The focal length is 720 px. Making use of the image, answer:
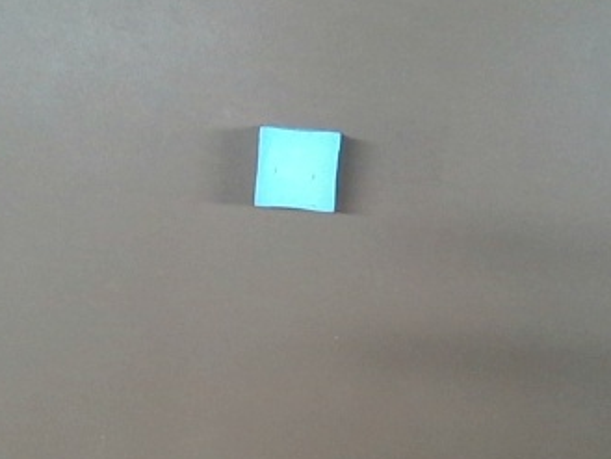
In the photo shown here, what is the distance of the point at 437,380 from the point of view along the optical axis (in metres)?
0.631

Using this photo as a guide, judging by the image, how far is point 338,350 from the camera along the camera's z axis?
62.7 centimetres

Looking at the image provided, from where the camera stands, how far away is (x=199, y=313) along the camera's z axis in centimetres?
62.2

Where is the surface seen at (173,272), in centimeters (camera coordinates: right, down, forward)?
(-11.4, 3.7, 61.6)

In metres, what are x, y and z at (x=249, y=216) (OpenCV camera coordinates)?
(-0.047, -0.010, 0.609)

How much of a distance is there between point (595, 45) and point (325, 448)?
15.99 inches

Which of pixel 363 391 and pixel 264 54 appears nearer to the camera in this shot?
pixel 264 54

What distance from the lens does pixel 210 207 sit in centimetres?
60.8

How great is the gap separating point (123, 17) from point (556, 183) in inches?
14.84

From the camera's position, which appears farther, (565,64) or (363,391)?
(363,391)

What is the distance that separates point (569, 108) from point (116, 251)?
0.393m

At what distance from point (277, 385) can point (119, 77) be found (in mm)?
294

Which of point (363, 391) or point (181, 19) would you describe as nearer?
point (181, 19)

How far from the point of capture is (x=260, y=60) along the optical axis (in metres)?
0.590

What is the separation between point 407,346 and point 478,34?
0.864ft

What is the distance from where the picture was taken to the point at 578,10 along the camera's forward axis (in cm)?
58.5

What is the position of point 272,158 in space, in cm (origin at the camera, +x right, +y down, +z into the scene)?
(-2.6, -5.2, 54.6)

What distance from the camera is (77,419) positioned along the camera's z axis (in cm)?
63.6

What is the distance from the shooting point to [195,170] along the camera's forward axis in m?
0.603

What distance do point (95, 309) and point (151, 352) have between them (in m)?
0.061

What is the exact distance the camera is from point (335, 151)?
21.55 inches
